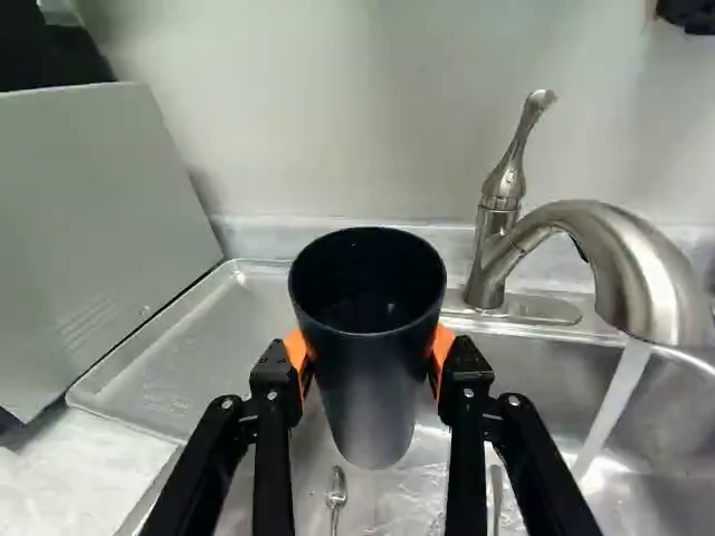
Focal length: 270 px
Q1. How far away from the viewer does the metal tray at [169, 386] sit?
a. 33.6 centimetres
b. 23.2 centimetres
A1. a

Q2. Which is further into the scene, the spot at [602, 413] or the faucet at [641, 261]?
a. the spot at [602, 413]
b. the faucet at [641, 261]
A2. a

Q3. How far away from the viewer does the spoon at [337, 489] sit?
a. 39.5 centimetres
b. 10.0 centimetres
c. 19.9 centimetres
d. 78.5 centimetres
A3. a

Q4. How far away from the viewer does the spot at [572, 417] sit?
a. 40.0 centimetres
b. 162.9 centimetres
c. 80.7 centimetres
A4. a

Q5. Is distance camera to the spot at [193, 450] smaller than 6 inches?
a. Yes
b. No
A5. a

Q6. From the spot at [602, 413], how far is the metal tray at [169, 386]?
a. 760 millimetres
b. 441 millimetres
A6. b

